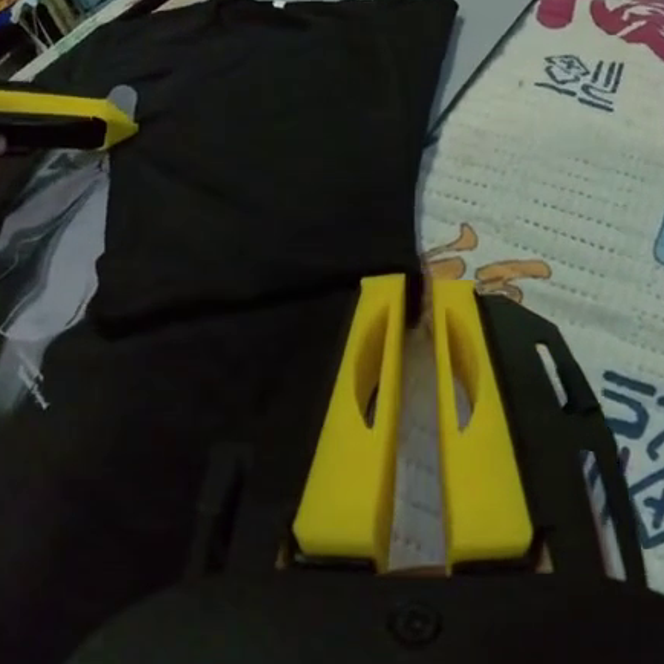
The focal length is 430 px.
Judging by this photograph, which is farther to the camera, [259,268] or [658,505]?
[259,268]

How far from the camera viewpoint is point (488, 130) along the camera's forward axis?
326mm

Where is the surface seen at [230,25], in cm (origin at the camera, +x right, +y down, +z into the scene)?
(-16.4, -42.4, 52.1)

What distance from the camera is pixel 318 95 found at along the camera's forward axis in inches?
14.75

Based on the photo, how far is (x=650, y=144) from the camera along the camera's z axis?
10.83 inches

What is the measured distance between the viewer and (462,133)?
1.082 feet

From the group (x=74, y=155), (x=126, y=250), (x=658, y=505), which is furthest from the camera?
(x=74, y=155)

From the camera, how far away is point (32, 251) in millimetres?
406

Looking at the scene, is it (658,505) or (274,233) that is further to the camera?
(274,233)

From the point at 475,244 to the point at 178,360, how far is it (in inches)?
8.54

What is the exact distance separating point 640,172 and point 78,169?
1.911ft

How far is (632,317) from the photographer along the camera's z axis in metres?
0.227

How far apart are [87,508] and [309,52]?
0.464 meters

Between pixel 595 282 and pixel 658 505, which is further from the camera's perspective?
pixel 595 282

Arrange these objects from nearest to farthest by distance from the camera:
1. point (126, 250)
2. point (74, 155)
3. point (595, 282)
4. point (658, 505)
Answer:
1. point (658, 505)
2. point (595, 282)
3. point (126, 250)
4. point (74, 155)

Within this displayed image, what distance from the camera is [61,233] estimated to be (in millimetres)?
404

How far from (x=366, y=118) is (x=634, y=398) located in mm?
298

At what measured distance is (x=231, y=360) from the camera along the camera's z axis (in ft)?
0.919

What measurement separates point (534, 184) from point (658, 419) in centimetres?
19.3

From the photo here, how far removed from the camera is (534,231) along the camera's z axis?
0.273 metres

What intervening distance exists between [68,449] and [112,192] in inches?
9.97

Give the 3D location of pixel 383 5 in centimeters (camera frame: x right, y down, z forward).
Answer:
(4.4, -38.1, 41.9)

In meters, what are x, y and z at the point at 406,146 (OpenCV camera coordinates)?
(0.055, -0.147, 0.319)
